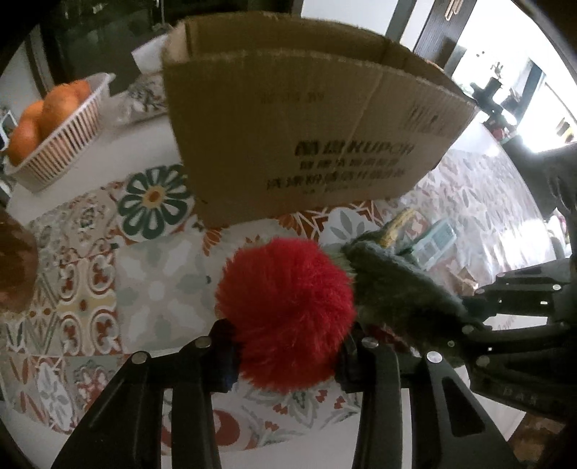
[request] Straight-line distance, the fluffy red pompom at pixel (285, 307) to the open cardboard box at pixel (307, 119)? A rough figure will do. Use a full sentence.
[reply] As the crow flies, the fluffy red pompom at pixel (285, 307) to the open cardboard box at pixel (307, 119) is 9 centimeters.
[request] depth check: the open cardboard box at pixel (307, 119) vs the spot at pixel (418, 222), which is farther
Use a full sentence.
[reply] Out of the open cardboard box at pixel (307, 119) and the spot at pixel (418, 222), the one further from the camera is the spot at pixel (418, 222).
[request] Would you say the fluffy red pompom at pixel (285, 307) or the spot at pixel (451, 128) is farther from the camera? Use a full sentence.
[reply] In terms of distance to the camera, between the fluffy red pompom at pixel (285, 307) and the spot at pixel (451, 128) the larger belongs to the spot at pixel (451, 128).
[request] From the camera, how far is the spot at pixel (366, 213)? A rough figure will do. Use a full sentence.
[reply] Measured from the camera, the spot at pixel (366, 213) is 22 centimeters away.
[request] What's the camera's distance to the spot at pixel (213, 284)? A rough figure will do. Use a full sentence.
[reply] Relative to the camera, the spot at pixel (213, 284) sits at a depth of 17 centimeters.
